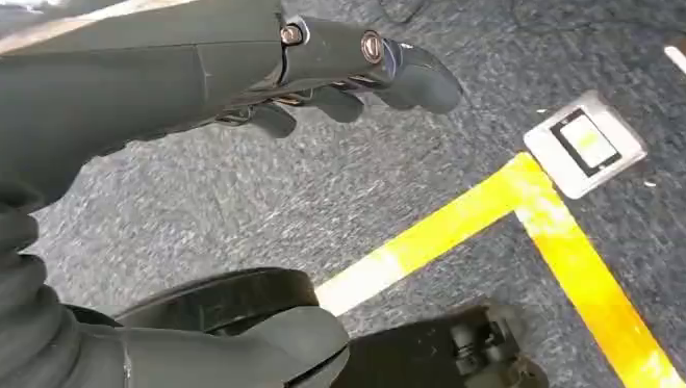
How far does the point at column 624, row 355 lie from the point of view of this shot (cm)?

The point at column 624, row 355 sits about 57.9 centimeters away.

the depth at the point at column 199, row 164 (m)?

Roughly 0.909 meters.

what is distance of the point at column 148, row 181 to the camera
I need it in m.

Estimated at 0.953 meters.

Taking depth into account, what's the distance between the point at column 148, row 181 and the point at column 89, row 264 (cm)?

Somewhere around 23.4 centimeters.

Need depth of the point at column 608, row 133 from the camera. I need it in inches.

The camera is 24.8 inches from the point at column 608, row 133.

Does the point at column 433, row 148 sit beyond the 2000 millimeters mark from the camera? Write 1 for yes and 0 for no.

0

